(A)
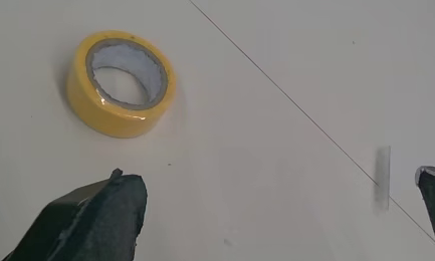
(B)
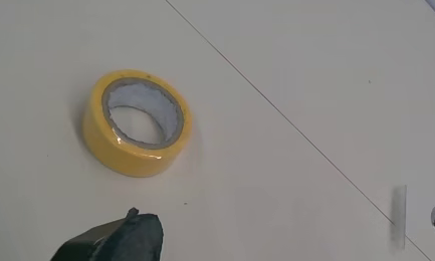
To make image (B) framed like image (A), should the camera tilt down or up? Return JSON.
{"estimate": "down"}
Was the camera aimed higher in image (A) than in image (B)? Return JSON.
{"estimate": "no"}
